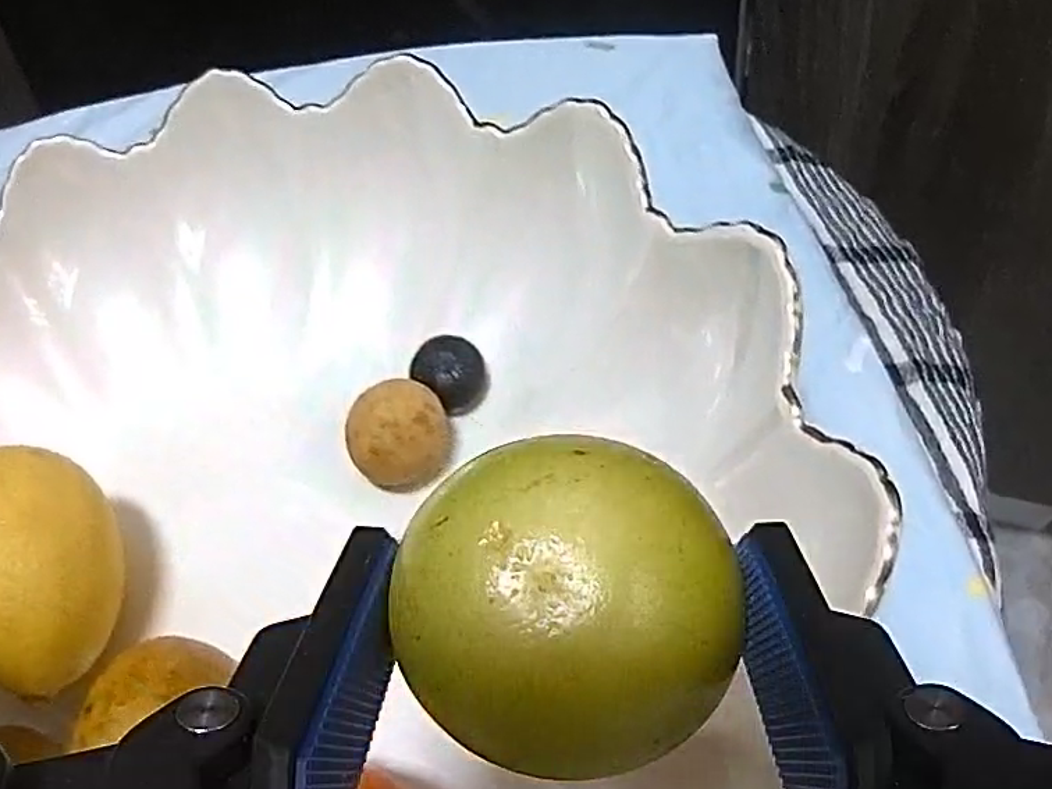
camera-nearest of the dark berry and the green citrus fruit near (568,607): the green citrus fruit
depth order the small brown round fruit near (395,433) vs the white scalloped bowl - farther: the white scalloped bowl
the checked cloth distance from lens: 25.1 centimetres
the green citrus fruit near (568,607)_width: 4.3 centimetres
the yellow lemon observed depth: 15.5 centimetres
